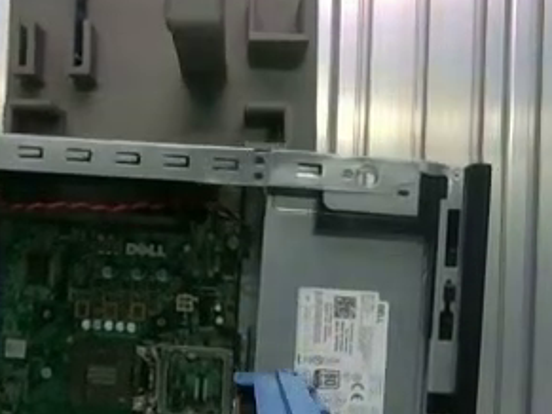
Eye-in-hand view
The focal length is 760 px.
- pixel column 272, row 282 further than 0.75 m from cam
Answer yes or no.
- no
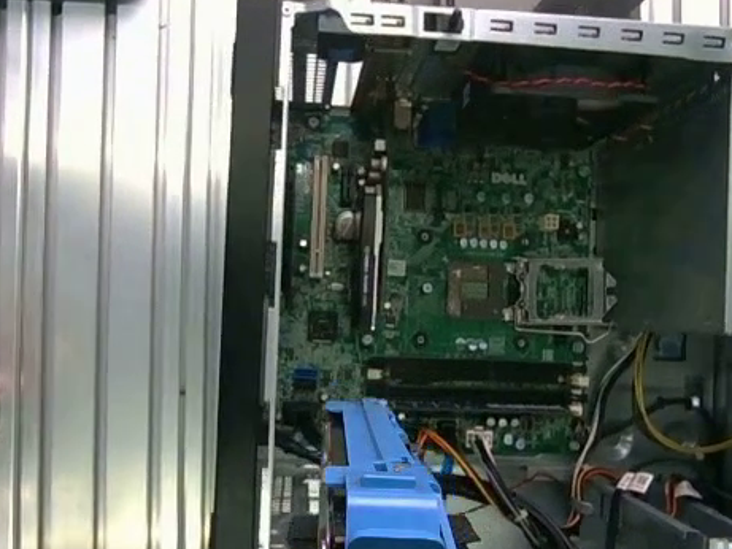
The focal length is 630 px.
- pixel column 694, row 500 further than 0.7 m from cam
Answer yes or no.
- no
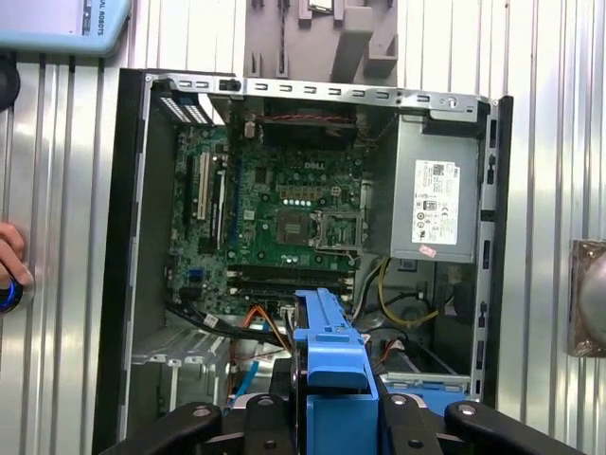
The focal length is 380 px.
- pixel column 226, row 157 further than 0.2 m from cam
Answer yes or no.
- yes
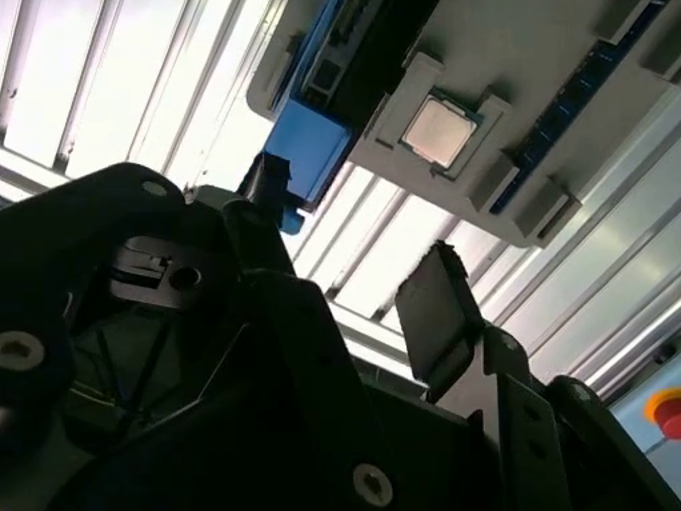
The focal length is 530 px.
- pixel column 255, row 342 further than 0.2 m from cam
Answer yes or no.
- no
